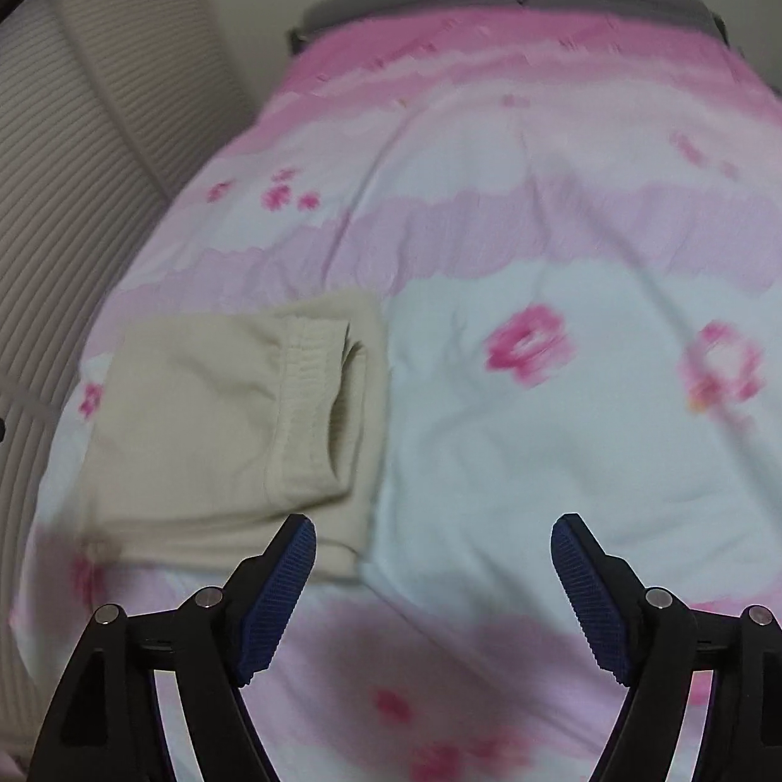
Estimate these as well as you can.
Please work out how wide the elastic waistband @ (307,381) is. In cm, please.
6.0 cm
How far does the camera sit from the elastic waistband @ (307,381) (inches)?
9.9 in
